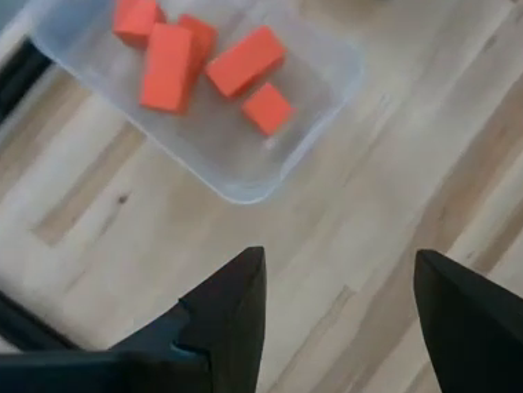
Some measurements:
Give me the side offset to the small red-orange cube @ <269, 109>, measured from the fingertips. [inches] The left-right offset of the small red-orange cube @ <269, 109> with respect to the end effector is 1.8 inches to the left.
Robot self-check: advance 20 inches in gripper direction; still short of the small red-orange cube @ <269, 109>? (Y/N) N
